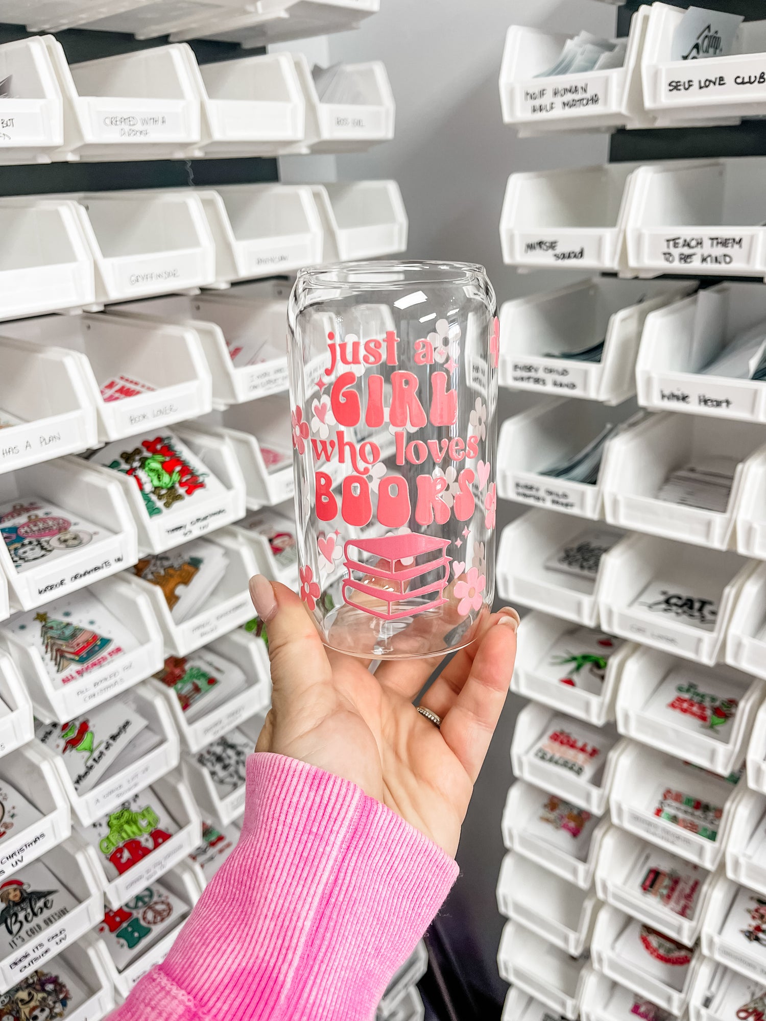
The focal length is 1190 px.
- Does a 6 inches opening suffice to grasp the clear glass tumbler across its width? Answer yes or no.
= Yes
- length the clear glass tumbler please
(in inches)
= 5.2
